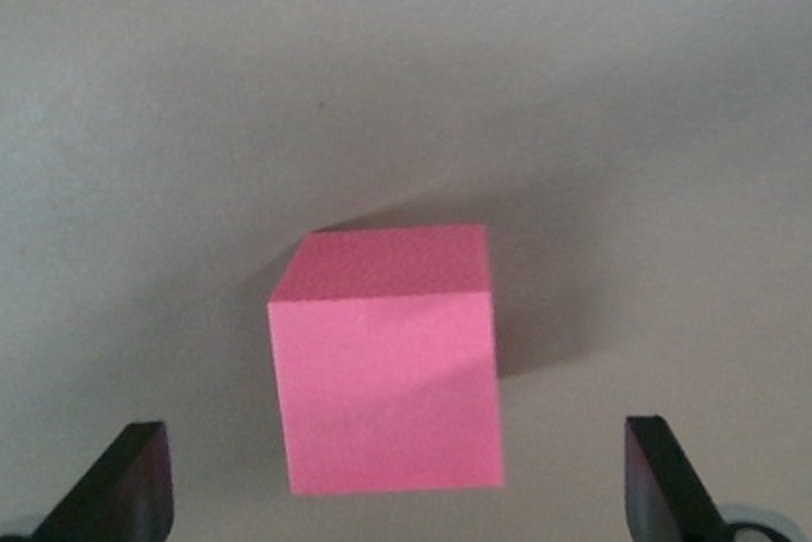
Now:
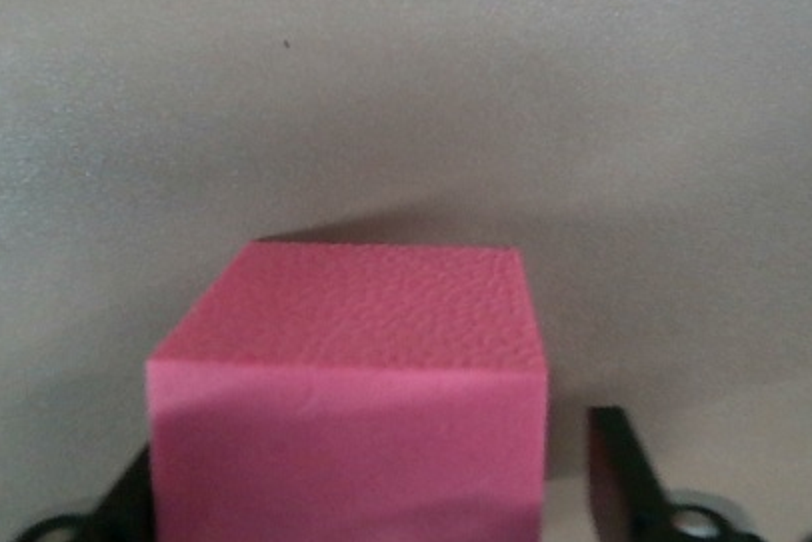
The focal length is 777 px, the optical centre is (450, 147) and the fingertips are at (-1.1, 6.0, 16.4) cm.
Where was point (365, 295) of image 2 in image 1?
[385, 259]
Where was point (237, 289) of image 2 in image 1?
[308, 261]
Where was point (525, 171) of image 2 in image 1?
[481, 170]
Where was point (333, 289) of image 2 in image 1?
[365, 256]
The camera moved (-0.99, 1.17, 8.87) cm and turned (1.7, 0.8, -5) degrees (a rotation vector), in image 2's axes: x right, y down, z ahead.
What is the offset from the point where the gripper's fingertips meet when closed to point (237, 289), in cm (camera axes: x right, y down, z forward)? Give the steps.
Match in image 1: (308, 261)
Lens distortion: small
Without the rotation = (308, 261) rotated by (-1.7, -0.8, 5) degrees = (286, 272)
Shift in x = 286 - 237 = 49 px
Pixels from centre = 286 - 450 = -164 px
Depth = (focal length × move right - pixels from centre × move ahead) / shift = (777 × (-0.99) - (-164) × 8.87) / 49 = (-769.23 - (-1454.68)) / 49 = 685.45 / 49 = 14.0 cm
Right of the camera = (x - centre x) × depth / focal length = (237 - 450) × 14.0 / 777 = -3.8 cm
Down from the camera = (y - centre y) × depth / focal length = (289 - 147) × 14.0 / 777 = 2.6 cm
Offset = (right, down, depth) - fingertips = (-3.8, 2.6, 14.0) - (-1.1, 6.0, 16.4) = (-2.7, -3.4, -2.4) cm
If I closed now, would that point be between the fingertips? no
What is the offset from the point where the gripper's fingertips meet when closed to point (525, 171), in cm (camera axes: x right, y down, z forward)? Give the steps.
Match in image 1: (481, 170)
Lens distortion: small
Without the rotation = (481, 170) rotated by (-1.7, -0.8, 5) degrees = (467, 195)
Shift in x = 467 - 525 = -58 px
Pixels from centre = 467 - 450 = 17 px
Depth = (focal length × move right - pixels from centre × move ahead) / shift = (777 × (-0.99) - 17 × 8.87) / (-58) = (-769.23 - 150.79) / (-58) = -920.02 / (-58) = 15.9 cm
Right of the camera = (x - centre x) × depth / focal length = (525 - 450) × 15.9 / 777 = 1.5 cm
Down from the camera = (y - centre y) × depth / focal length = (171 - 147) × 15.9 / 777 = 0.5 cm
Offset = (right, down, depth) - fingertips = (1.5, 0.5, 15.9) - (-1.1, 6.0, 16.4) = (2.6, -5.5, -0.5) cm
If I closed now, would that point be between the fingertips? no
